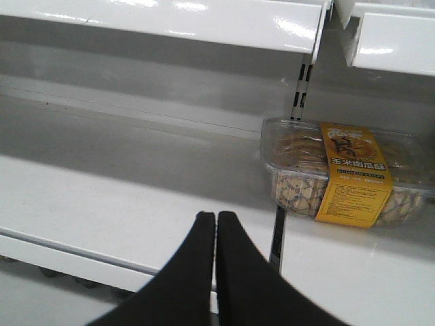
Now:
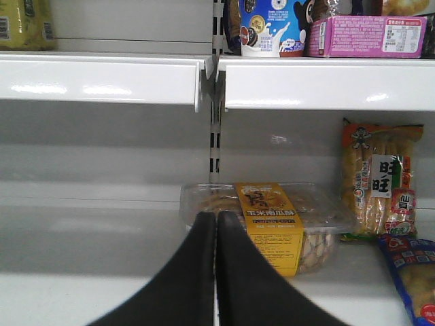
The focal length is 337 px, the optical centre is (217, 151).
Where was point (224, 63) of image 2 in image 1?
[361, 8]
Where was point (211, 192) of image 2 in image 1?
[294, 130]
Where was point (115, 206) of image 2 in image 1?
[194, 127]
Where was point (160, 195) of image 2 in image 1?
[238, 123]
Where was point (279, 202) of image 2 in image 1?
[369, 153]
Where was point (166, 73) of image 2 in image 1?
[284, 13]
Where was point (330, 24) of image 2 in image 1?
out of view
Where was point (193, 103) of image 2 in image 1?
[310, 52]
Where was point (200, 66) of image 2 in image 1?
[326, 7]
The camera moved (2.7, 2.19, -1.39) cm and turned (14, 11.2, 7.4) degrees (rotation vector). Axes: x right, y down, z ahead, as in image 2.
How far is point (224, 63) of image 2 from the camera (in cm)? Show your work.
Same point in image 1: (361, 8)
Lens distortion: small
Without the rotation = (361, 8) rotated by (-14, -11.2, -7.4) degrees = (269, 92)
Parallax in x = 269 - 224 = 45 px
Pixels from centre = 269 - 217 = 52 px
Depth = (focal length · move right - pixels from centre · move ahead) / parallax = (337 · 2.7 - 52 · (-1.39)) / 45 = (909.9 - (-72.28)) / 45 = 982.18 / 45 = 21.8 cm
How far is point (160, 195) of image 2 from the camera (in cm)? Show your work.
Same point in image 1: (238, 123)
Lens distortion: small
Without the rotation = (238, 123) rotated by (-14, -11.2, -7.4) degrees = (173, 208)
Parallax in x = 173 - 160 = 13 px
Pixels from centre = 173 - 217 = -44 px
Depth = (focal length · move right - pixels from centre · move ahead) / parallax = (337 · 2.7 - (-44) · (-1.39)) / 13 = (909.9 - 61.16) / 13 = 848.74 / 13 = 65.3 cm
